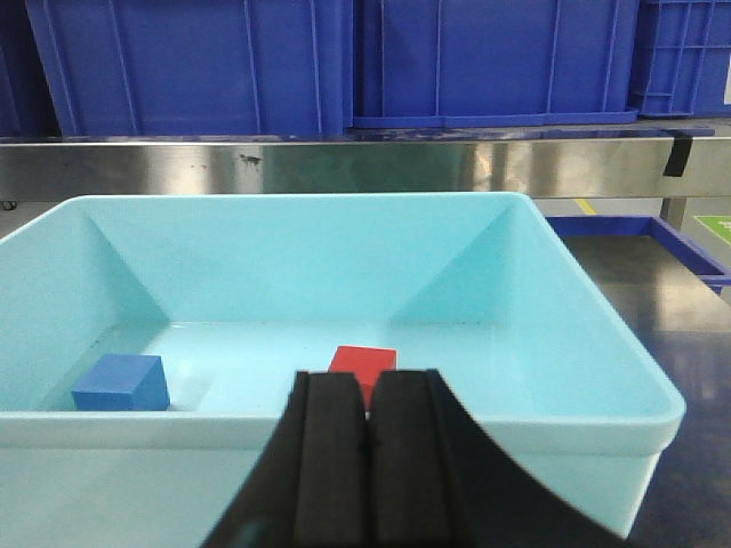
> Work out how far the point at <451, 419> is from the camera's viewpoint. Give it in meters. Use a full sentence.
The depth of the point at <451, 419> is 0.093 meters.
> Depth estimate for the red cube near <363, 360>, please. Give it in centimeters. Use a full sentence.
The distance from the camera to the red cube near <363, 360> is 31.9 centimeters.
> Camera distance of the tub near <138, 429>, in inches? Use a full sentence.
Looking through the camera, the tub near <138, 429> is about 7.3 inches away.
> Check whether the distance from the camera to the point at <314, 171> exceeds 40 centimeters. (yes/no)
Yes.
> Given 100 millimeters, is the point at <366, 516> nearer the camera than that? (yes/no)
Yes.
